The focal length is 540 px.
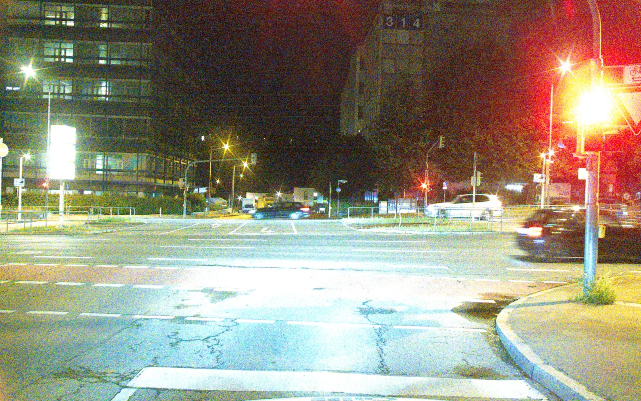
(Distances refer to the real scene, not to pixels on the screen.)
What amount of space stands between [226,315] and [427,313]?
2.84m

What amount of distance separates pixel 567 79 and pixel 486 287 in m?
45.5

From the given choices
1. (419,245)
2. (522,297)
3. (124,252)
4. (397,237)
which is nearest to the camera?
(522,297)

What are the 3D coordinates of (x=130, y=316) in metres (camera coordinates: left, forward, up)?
(2.55, 7.02, -1.48)

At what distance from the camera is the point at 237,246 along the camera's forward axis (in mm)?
17723

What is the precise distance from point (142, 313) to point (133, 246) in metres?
10.8

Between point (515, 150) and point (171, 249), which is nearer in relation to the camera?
point (171, 249)

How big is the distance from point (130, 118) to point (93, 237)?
3969cm

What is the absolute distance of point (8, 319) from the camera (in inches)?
262

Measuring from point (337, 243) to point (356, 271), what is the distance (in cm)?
688

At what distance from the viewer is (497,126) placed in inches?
2024

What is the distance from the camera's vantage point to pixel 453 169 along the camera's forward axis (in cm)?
5533

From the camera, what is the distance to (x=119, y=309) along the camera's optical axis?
7390 mm

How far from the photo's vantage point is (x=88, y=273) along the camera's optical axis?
10.8 m

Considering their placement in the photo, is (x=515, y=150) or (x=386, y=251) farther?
(x=515, y=150)

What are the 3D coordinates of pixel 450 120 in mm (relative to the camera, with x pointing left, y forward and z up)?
(-12526, 54200, 7332)

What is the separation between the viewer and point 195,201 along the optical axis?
223 ft

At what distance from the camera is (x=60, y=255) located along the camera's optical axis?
14.5m

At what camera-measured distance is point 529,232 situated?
14.7m

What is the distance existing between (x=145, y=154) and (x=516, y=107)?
3870 cm

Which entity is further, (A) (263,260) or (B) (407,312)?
(A) (263,260)

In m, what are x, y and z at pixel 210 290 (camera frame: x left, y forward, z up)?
(1.94, 9.09, -1.50)

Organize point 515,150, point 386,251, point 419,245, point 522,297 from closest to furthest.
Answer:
point 522,297 < point 386,251 < point 419,245 < point 515,150
